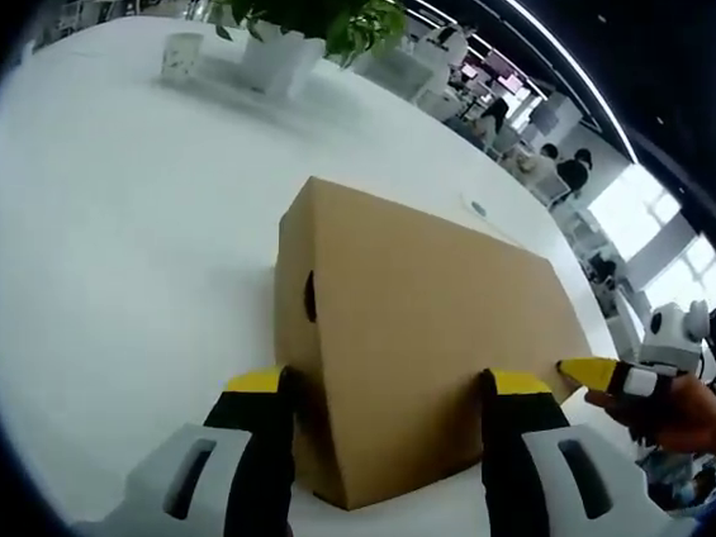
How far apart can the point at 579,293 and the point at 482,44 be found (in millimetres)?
6041

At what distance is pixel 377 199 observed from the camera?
5.99 inches

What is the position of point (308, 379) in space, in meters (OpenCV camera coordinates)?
(-0.020, 0.043, 0.097)

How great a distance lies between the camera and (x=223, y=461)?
52 mm

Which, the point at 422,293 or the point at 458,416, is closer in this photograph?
the point at 458,416

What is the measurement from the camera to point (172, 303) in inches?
5.94

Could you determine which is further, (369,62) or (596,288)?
(596,288)

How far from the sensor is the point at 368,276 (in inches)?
4.69

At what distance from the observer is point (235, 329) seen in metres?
0.165

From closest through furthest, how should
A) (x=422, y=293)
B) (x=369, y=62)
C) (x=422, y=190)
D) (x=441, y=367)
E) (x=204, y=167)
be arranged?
(x=441, y=367)
(x=422, y=293)
(x=204, y=167)
(x=422, y=190)
(x=369, y=62)

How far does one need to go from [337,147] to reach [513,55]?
6.686m

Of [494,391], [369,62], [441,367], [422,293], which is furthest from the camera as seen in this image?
[369,62]

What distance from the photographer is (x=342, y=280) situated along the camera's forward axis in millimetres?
112

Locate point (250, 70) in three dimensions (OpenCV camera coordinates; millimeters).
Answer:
(-196, -335, 343)

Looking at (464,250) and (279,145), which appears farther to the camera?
(279,145)

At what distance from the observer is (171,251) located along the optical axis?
0.169 meters

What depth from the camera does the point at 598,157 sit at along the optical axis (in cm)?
388.5

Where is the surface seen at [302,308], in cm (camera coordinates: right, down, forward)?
(-2.4, 1.7, 11.4)

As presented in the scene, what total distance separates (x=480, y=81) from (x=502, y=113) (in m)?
0.773

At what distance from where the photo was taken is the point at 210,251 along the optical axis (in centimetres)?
18.7

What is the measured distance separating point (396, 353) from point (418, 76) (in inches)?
71.47

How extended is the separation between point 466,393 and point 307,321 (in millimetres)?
77

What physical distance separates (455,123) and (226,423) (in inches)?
127.13
